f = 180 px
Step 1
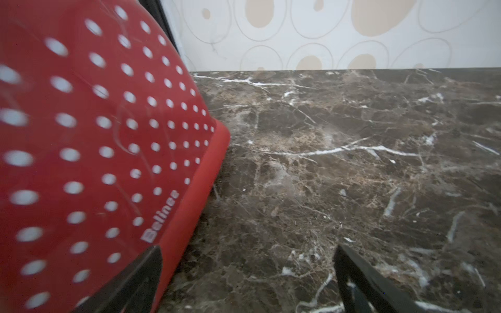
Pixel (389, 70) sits 342 millimetres from the camera.
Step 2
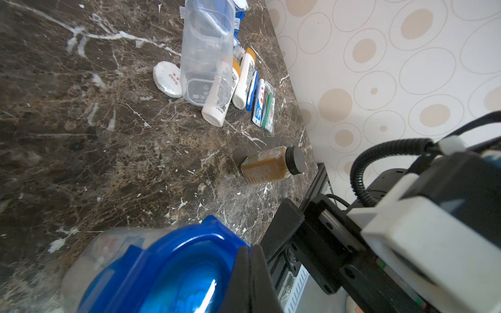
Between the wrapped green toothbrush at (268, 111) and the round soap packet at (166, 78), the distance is 234 millimetres.
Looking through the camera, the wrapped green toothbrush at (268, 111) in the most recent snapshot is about 407 millimetres away.
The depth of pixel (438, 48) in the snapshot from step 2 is 434 millimetres.
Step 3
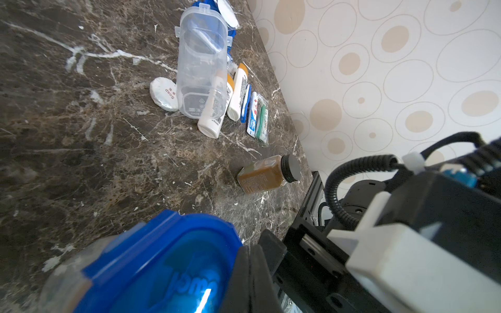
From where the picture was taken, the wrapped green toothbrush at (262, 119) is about 422 millimetres away.
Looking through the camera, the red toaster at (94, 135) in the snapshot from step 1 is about 103 millimetres away.
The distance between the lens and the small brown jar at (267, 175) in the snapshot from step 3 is 290 millimetres.
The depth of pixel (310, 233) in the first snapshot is 183 millimetres.
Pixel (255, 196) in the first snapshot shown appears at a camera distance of 214 millimetres.
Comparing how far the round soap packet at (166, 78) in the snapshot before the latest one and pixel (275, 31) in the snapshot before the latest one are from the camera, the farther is pixel (275, 31) in the snapshot before the latest one.
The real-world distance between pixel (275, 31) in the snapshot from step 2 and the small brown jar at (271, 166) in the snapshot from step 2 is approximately 545 millimetres.
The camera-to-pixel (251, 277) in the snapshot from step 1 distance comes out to 166 millimetres.
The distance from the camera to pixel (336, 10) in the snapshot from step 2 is 512 millimetres.
